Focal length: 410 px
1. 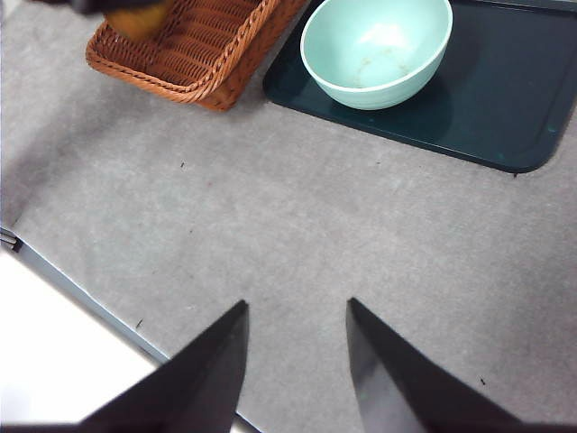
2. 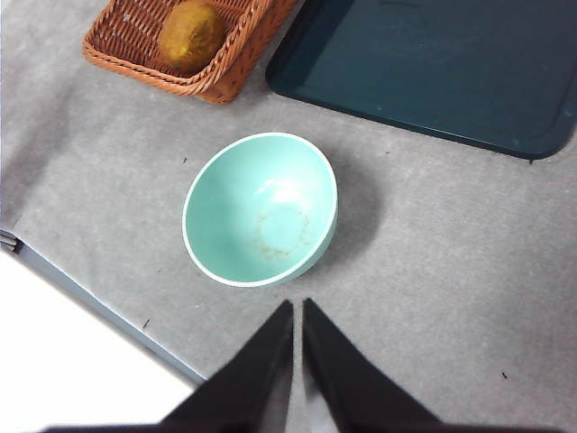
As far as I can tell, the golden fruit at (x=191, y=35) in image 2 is four hundred four millimetres from the camera.
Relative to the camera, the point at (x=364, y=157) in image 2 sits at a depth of three hundred forty-three millimetres.
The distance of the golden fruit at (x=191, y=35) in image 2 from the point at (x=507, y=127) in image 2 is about three hundred one millimetres.
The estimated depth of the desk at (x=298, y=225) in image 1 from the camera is three hundred forty-seven millimetres.
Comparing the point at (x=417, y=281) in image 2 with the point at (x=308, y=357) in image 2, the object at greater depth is the point at (x=417, y=281) in image 2.
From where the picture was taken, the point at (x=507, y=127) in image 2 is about three hundred eight millimetres away.
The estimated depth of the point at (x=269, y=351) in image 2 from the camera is eighty-nine millimetres.
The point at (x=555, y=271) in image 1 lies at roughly two hundred seventy-four millimetres from the camera.
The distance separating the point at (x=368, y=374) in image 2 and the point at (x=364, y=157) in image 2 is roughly two hundred seventy-nine millimetres.
